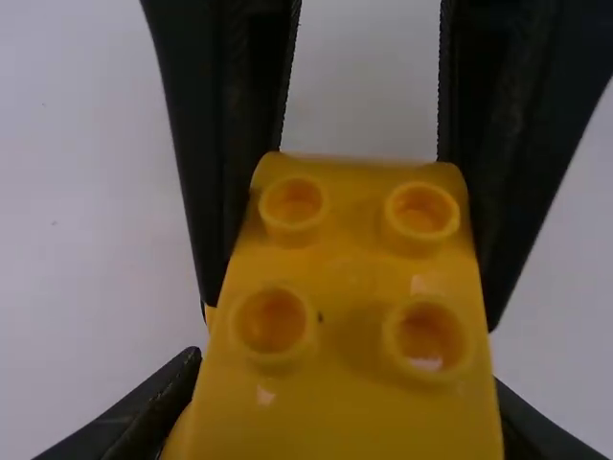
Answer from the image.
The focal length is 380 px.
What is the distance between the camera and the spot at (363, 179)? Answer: Roughly 58 mm.
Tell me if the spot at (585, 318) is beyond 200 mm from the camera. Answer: No
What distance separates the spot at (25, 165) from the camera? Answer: Close to 143 mm.
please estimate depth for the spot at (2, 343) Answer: I'd say 107 mm.
